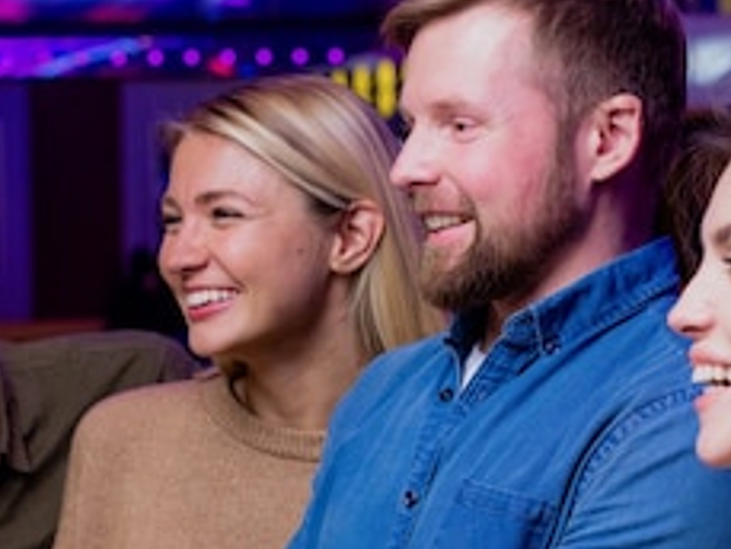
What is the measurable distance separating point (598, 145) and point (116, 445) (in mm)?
921

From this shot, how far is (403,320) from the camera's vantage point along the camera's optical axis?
2718mm

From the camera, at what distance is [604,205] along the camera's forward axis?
203cm

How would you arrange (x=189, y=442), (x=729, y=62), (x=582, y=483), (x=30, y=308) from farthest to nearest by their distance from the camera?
(x=30, y=308), (x=729, y=62), (x=189, y=442), (x=582, y=483)

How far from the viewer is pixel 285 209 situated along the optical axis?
2.68 metres

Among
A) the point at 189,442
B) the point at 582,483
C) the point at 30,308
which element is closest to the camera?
the point at 582,483

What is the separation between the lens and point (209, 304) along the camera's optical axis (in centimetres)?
267

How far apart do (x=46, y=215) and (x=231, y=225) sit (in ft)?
34.5

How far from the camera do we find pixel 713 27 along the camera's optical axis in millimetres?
9364

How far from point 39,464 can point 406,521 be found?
46.8 inches

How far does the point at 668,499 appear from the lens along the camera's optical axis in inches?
71.9

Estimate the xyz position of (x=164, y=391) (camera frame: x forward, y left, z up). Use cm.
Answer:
(278, 24, -14)

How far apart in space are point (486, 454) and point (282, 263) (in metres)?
0.74

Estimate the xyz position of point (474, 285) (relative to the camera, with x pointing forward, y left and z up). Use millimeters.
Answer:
(2009, -92, -10)

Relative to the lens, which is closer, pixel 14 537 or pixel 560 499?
pixel 560 499

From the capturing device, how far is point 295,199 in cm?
269

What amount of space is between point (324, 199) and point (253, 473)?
1.06 feet

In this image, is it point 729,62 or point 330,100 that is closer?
point 330,100

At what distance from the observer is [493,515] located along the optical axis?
193 cm

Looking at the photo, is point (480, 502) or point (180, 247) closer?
point (480, 502)

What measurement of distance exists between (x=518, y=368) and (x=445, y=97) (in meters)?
0.24

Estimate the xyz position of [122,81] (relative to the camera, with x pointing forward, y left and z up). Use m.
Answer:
(13.02, 1.34, 1.07)

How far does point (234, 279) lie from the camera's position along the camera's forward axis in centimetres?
266
